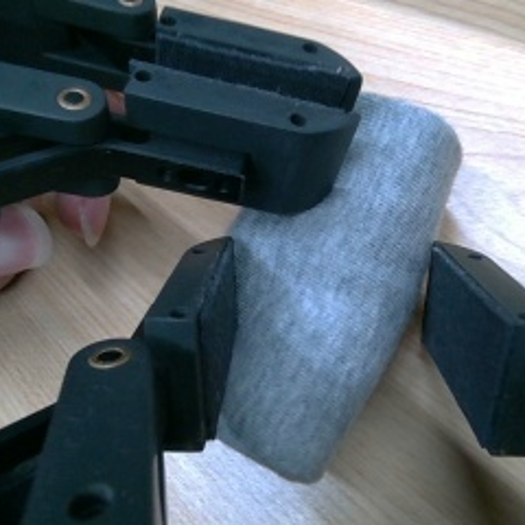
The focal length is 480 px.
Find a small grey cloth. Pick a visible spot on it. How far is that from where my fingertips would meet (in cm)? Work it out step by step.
Where the fingertips would meet: pixel (329, 290), depth ≈ 11.2 cm
Small grey cloth: pixel (329, 261), depth ≈ 8.7 cm
Forward = object depth − fingertip depth = 8.7 − 11.2 = -2.5 cm
Right of the fingertips ≈ -0.2 cm
Down from the fingertips ≈ -0.7 cm
Total distance = √(forward² + right² + down²) = √((-2.5)² + (-0.2)² + (-0.7)²) = 2.6 cm
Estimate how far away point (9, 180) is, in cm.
7.8
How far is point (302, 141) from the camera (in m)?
0.072
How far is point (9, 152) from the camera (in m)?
0.078
